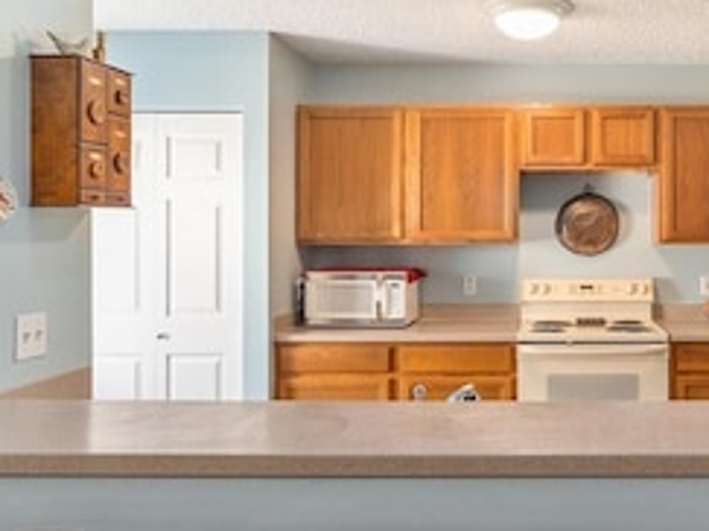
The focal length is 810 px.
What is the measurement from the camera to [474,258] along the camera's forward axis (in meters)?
4.74

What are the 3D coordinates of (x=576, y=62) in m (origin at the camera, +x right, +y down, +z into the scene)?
(1.26, -1.15, 4.38)

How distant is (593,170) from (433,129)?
2.98 feet

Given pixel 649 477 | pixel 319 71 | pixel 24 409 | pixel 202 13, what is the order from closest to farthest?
pixel 649 477
pixel 24 409
pixel 202 13
pixel 319 71

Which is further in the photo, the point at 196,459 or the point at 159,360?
the point at 159,360

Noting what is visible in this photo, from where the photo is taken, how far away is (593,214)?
4488 millimetres

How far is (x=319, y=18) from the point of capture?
12.3 ft

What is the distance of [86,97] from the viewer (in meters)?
2.28

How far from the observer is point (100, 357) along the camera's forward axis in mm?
4436

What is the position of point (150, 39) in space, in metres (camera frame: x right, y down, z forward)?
(-0.93, -1.11, 4.23)

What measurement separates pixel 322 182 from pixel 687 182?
6.54ft

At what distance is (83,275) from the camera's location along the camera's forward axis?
2517 mm

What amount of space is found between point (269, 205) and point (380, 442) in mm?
2789

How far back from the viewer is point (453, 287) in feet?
15.7

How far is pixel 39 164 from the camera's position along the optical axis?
7.51 feet

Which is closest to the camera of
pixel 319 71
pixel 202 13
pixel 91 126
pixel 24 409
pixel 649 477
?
pixel 649 477

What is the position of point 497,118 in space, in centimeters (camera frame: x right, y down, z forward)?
(79, -80, 433)

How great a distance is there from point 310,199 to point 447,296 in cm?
96

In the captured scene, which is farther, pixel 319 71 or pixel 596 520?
pixel 319 71

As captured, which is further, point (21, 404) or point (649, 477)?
point (21, 404)

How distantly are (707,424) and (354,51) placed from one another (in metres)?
3.31

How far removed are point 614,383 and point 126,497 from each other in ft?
9.37

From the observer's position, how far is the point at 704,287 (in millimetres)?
4423
